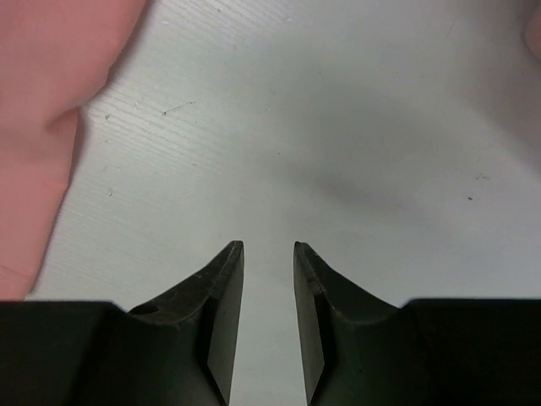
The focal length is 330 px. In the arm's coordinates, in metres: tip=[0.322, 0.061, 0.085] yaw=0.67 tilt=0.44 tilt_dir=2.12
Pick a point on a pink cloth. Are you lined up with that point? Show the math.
Pink cloth: at (61, 46)
Going straight down, the gripper lands at: (262, 182)
Error right in the image ≈ -0.106 m
Error up in the image ≈ 0.087 m
Image right, in the arm's axes = (cos(yaw), sin(yaw)) = (cos(0.67), sin(0.67)) = (0.784, 0.621)
Image up, in the arm's axes = (-sin(yaw), cos(yaw)) = (-0.621, 0.784)
Move = error right × image right + error up × image up = -0.106 × (0.784, 0.621) + 0.087 × (-0.621, 0.784) = (-0.137, 0.002) m
New position = tip + move = (0.322, 0.061) + (-0.137, 0.002) = (0.185, 0.063) m
Distance to move = √((-0.137)² + 0.002²) = 0.137 m
Lined up (within 0.02 m)? 0.137 ≥ 0.02, so no
